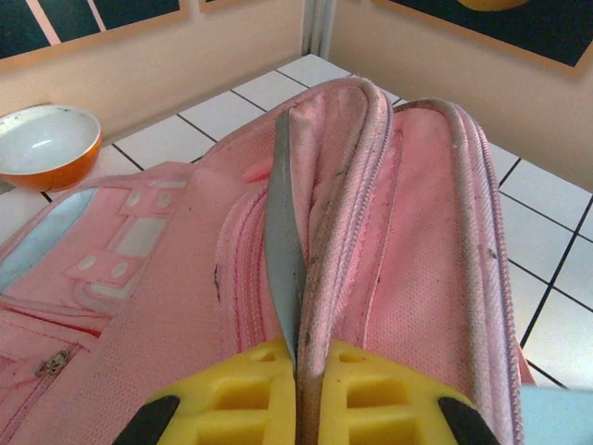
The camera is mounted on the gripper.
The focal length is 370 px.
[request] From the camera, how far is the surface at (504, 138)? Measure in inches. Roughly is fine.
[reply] 22 in.
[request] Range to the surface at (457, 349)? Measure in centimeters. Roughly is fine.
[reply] 9 cm.
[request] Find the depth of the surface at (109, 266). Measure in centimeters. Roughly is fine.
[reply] 29 cm.
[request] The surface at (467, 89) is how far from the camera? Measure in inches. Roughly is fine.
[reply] 22 in.
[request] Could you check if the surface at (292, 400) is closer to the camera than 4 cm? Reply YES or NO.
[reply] NO.
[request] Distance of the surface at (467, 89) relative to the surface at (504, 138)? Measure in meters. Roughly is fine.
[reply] 0.10 m.
